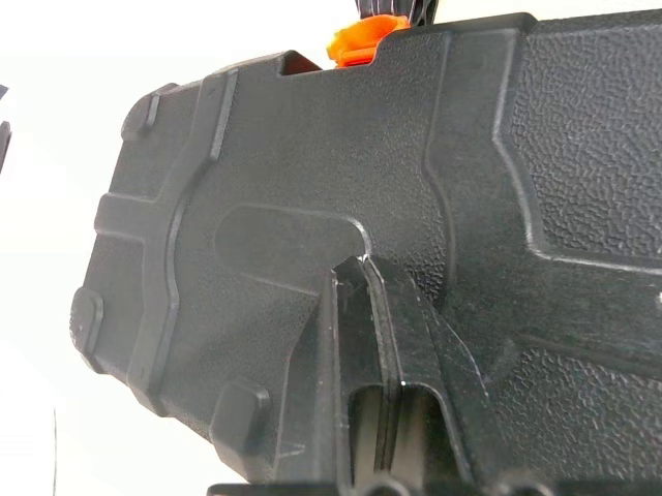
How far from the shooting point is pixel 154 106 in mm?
193

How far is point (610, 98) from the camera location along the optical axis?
0.09 meters

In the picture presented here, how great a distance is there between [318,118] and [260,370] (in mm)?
83

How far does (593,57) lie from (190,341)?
0.15 metres

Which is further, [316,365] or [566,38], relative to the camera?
[566,38]

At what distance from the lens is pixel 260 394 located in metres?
0.12

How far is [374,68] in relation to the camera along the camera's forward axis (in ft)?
0.41

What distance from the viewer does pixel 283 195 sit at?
136mm

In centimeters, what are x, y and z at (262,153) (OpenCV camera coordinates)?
(-2.4, -3.5, 14.6)

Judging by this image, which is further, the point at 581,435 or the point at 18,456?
the point at 18,456

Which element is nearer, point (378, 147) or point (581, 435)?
point (581, 435)

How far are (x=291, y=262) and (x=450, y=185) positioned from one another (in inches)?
2.10

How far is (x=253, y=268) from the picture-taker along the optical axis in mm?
137

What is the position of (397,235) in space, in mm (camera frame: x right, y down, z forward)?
(18, -4, 110)

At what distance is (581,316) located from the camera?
8.2 cm

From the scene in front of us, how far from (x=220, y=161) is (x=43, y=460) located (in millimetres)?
222

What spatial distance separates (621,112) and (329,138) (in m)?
0.08

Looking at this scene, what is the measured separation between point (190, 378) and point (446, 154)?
114mm

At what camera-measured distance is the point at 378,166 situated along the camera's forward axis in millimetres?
117

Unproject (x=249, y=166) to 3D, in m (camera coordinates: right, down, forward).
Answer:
(-0.029, -0.030, 0.149)

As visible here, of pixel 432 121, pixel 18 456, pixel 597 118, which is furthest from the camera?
pixel 18 456

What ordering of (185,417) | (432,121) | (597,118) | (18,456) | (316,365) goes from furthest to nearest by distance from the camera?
1. (18,456)
2. (185,417)
3. (432,121)
4. (597,118)
5. (316,365)

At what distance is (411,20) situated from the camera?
14.0 centimetres
